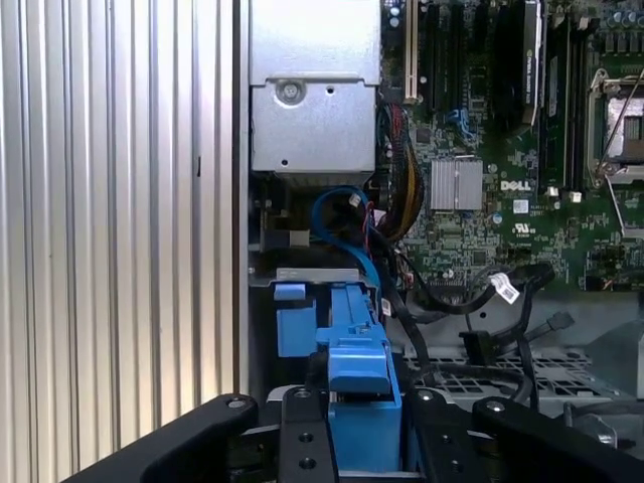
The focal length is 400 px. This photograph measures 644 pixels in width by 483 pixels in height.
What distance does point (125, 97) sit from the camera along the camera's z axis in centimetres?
36.7

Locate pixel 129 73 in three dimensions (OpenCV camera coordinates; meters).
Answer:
(-0.180, -0.160, 0.366)

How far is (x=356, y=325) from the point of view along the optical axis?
16.4 cm

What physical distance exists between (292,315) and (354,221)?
0.299 feet

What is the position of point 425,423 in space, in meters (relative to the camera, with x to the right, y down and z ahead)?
(0.026, 0.046, 0.102)

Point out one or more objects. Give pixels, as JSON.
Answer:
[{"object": "blue cable", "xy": [317, 215]}]

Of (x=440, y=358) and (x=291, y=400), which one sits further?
(x=440, y=358)

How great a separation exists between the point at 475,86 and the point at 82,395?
0.458 meters

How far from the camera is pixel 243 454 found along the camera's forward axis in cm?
10.3

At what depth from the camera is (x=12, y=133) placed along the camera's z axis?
1.206 feet

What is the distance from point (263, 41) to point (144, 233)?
0.786 feet

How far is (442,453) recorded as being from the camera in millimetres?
86

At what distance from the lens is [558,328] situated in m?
0.341

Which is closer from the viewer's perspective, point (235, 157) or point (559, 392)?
point (235, 157)

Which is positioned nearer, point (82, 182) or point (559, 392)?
point (559, 392)

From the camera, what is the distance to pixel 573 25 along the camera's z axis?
319mm

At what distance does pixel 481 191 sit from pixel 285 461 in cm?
30.4

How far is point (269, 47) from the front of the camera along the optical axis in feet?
0.644
